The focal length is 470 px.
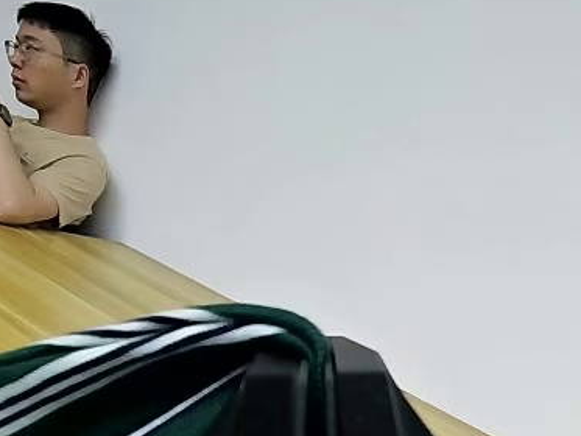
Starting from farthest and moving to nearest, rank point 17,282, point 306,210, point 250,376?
point 306,210 → point 17,282 → point 250,376

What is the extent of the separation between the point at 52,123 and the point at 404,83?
30.40 inches

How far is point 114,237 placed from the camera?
3.545ft

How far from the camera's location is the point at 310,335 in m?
0.085

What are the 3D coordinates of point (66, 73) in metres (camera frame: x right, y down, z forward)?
(-0.472, -0.296, 1.111)

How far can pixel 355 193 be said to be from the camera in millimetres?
813

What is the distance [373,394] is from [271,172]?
33.19 inches

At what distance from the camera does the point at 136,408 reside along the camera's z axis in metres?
0.093

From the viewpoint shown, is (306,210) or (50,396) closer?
(50,396)

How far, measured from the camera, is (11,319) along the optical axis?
52.5 cm

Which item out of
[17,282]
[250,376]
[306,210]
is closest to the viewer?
[250,376]

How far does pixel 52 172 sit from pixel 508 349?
0.923 meters

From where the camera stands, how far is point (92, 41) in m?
1.140

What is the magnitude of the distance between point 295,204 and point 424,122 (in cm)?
25.7

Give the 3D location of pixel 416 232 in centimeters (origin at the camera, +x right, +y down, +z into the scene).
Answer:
(20.1, 2.3, 75.1)

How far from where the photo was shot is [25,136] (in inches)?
42.19

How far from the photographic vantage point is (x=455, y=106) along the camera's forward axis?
0.756m

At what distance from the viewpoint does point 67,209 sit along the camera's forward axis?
40.03 inches

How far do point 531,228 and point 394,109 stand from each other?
29.0cm

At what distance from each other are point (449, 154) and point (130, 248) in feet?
2.217

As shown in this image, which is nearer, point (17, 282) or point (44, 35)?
point (17, 282)

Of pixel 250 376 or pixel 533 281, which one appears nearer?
pixel 250 376

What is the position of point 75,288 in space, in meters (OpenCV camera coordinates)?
(-0.305, 0.103, 0.688)
